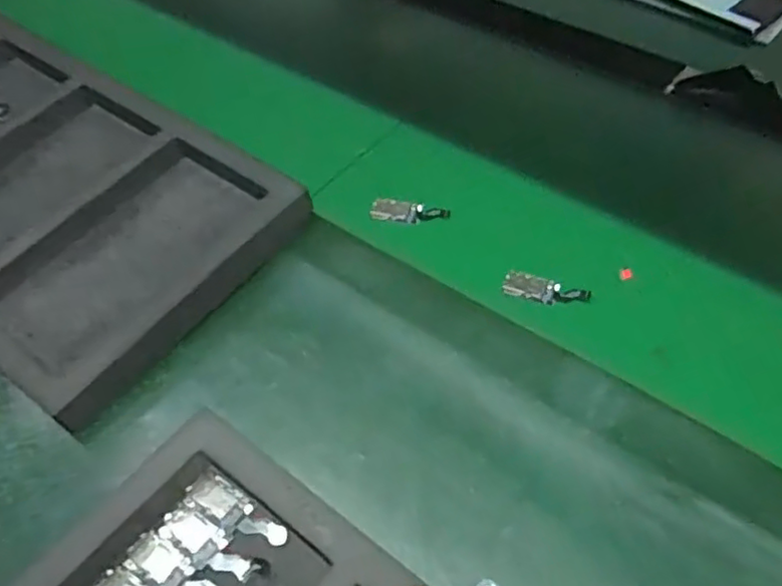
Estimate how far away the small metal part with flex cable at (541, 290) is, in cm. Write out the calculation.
Opposite edges: (503, 279), (590, 301)
True span ~ 6.3 cm
Apparent span = sqrt((590 - 503)**2 + (301 - 279)**2) = 90 px
Focal length ~ 650 px
Distance from the camera = focal length * true span / apparent span = 650 * 6.3 / 90 = 45.5 cm
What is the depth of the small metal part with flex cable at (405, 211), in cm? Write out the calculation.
Opposite edges: (370, 207), (450, 217)
True span ~ 6.3 cm
Apparent span = sqrt((450 - 370)**2 + (217 - 207)**2) = 81 px
Distance from the camera = focal length * true span / apparent span = 650 * 6.3 / 81 = 50.6 cm
